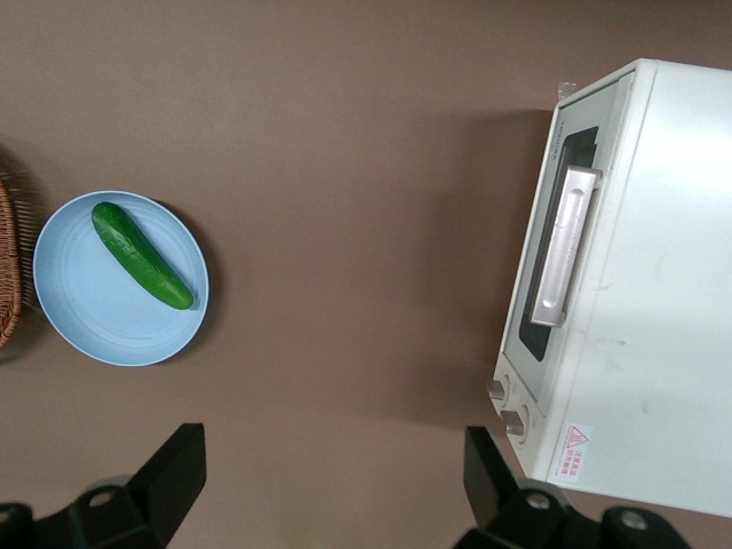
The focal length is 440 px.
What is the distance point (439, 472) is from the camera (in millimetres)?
618

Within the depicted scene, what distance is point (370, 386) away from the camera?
0.599 m

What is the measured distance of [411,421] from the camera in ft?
1.989

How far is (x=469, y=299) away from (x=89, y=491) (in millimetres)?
513

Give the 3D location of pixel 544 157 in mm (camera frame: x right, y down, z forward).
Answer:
(202, -137, 510)

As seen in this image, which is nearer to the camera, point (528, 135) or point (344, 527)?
point (528, 135)

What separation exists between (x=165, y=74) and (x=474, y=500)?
0.589 metres

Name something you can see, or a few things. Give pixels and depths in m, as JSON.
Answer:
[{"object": "door", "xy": [548, 287], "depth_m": 0.372}]

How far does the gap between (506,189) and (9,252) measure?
634 mm

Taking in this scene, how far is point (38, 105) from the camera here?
0.548m

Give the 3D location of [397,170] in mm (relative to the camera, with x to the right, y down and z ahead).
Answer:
(33, -130, 548)

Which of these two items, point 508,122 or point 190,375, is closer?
point 508,122

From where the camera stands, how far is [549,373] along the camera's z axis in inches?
15.11

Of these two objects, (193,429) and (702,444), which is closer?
(193,429)

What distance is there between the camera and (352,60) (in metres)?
0.527

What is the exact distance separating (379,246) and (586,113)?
27.2 cm

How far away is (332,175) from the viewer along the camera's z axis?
0.552 m

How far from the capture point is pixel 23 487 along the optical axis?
0.643 meters
